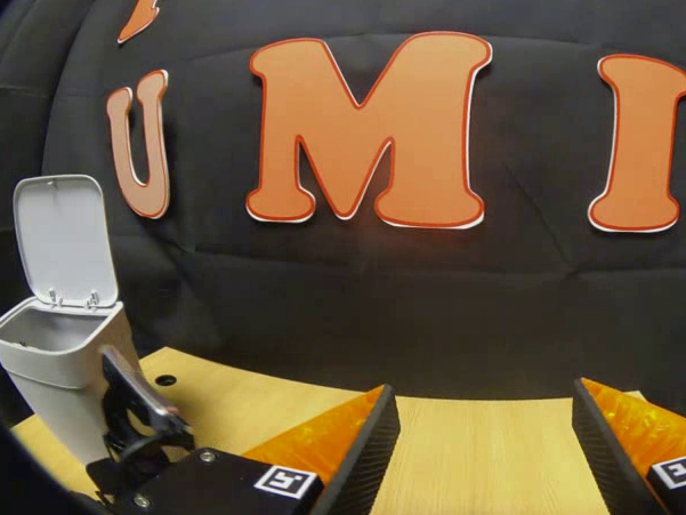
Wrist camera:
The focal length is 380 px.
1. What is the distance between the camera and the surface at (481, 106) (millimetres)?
407 mm
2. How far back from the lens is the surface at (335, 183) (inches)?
19.4 in
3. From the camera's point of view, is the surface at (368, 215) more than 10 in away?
yes
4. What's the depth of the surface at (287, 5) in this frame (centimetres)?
46.5 cm
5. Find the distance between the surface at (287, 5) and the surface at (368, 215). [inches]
16.5 in
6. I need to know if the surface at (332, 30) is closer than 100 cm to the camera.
yes
